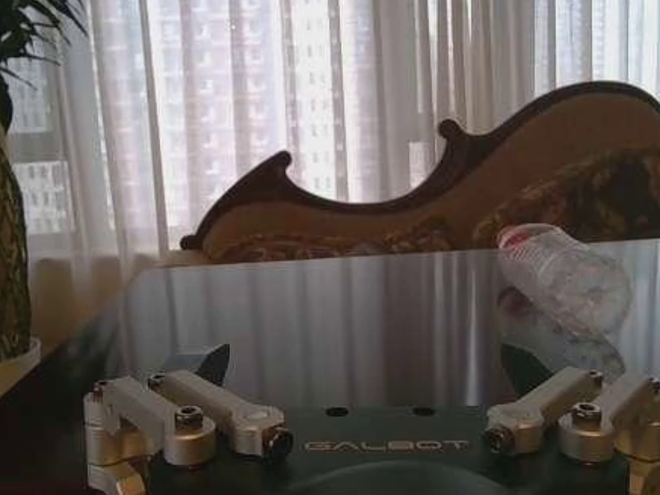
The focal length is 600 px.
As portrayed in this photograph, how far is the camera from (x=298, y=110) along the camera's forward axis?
2.445 m

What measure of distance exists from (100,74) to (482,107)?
1.582 meters

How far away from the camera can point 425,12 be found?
241.9cm

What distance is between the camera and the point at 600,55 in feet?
8.260

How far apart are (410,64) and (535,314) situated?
216.4cm

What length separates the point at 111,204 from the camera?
2.476m

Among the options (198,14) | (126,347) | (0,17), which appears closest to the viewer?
(126,347)

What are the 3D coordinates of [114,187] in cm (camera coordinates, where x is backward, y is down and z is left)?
(-245.4, -24.8, 88.9)

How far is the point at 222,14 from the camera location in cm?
235.3

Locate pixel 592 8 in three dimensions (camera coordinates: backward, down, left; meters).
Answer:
(-2.481, -1.024, -1.123)

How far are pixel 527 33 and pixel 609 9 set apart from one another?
1.220 ft

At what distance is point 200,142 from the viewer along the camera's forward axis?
244.1 centimetres

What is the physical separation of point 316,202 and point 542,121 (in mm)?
785

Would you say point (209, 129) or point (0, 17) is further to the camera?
point (209, 129)

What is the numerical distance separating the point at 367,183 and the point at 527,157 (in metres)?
0.780

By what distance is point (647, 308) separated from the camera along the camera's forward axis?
45.0 cm

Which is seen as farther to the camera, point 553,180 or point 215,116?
point 215,116

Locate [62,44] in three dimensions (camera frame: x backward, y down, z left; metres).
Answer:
(-2.351, -0.815, 1.071)

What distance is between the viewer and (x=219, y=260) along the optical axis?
1723mm

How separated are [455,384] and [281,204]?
5.265ft

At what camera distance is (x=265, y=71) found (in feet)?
7.895

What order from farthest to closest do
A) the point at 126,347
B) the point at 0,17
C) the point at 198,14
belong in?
1. the point at 198,14
2. the point at 0,17
3. the point at 126,347

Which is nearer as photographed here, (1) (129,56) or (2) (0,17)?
(2) (0,17)
